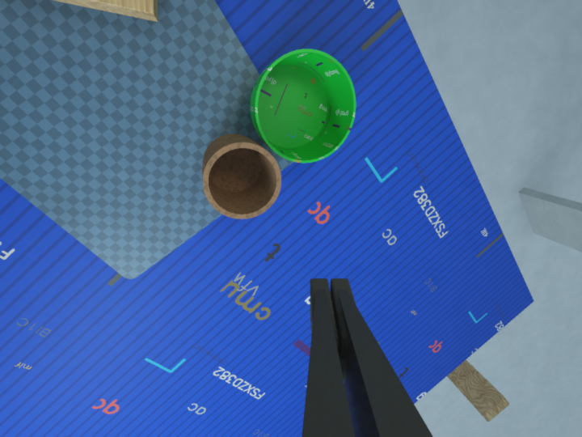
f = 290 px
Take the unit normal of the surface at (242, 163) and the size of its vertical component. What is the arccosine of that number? 0 deg
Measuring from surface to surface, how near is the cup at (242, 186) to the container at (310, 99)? 0.004 m
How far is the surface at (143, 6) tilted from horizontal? 1 deg
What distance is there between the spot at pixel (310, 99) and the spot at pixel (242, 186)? 0.123 m
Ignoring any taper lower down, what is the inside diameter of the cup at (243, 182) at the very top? 0.061 m
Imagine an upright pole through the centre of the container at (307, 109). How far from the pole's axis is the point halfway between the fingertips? 0.082 m
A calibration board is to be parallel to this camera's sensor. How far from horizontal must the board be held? 27 deg
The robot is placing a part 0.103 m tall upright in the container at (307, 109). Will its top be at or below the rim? No
